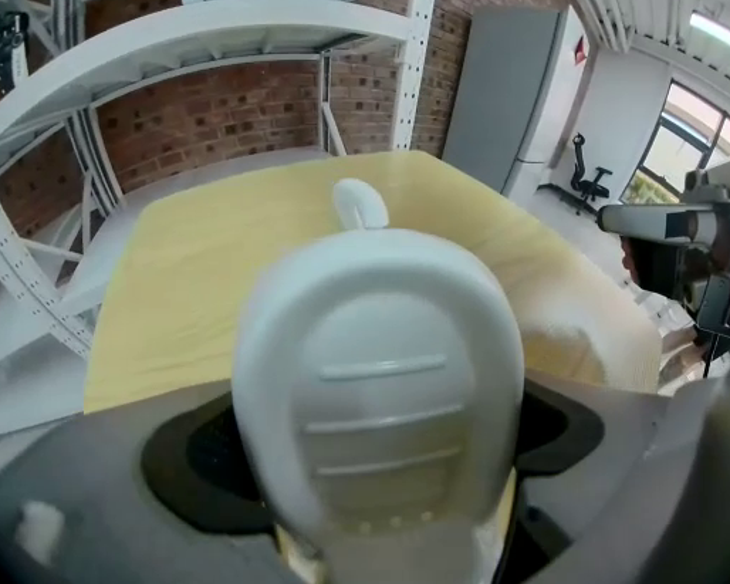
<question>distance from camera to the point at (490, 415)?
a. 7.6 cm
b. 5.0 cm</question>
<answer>a</answer>
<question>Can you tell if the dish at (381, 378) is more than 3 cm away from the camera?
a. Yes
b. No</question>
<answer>a</answer>
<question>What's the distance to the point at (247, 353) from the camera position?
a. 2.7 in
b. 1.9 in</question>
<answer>a</answer>
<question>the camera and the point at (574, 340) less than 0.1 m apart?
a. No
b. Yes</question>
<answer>a</answer>
